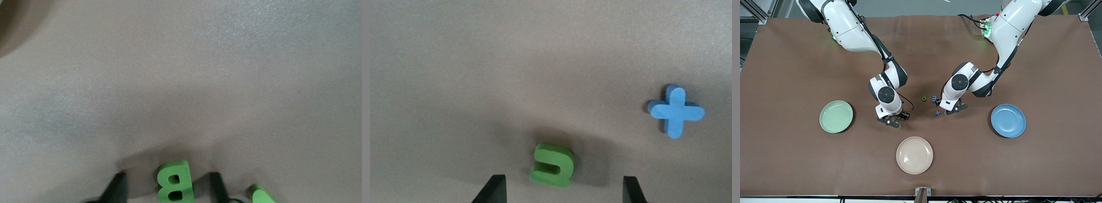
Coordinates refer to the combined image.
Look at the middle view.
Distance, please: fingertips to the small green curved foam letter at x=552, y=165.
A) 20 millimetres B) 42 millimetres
A
